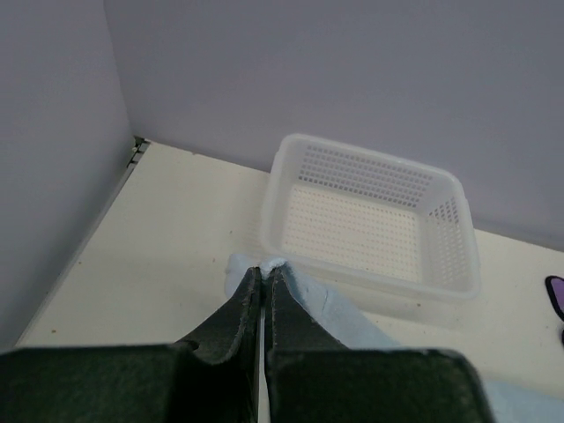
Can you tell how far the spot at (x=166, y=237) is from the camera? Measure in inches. 22.9 in
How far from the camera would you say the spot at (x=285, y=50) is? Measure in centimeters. 51.4 cm
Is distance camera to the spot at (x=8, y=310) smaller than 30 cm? No
